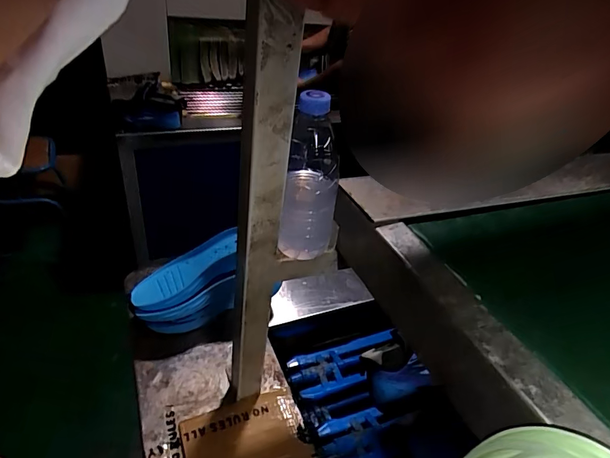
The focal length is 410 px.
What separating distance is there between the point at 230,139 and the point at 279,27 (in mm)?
1099

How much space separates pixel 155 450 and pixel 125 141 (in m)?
1.123

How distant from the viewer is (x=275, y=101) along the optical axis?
1.221 feet

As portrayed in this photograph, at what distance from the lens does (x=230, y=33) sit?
1626 millimetres

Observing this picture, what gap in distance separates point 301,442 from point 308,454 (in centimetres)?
1.9

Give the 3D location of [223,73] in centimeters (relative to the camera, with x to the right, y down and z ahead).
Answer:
(-36.7, -69.6, 182.6)

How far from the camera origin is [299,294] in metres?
0.876

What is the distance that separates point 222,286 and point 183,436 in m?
0.241

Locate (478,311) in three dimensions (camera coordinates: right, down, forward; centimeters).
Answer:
(14.9, 7.1, 35.0)

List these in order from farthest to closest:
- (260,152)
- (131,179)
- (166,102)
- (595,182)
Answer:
(131,179) → (166,102) → (595,182) → (260,152)

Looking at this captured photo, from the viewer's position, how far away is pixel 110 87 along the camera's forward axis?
174.1 cm

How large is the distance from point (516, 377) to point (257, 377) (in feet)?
1.378

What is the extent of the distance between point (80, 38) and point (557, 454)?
10.12 inches

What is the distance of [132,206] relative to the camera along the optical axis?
1.682m

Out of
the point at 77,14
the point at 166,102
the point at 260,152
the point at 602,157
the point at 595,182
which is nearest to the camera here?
the point at 77,14

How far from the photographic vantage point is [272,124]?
0.389 metres

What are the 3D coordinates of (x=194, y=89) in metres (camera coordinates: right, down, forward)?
(-0.451, -0.570, 1.660)

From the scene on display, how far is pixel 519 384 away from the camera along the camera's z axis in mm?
299

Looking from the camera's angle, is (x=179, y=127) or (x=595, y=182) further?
(x=179, y=127)

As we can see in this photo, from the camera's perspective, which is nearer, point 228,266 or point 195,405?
point 195,405

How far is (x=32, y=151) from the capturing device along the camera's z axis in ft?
5.553

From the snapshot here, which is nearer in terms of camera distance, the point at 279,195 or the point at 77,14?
the point at 77,14

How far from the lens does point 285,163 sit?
1.349 feet
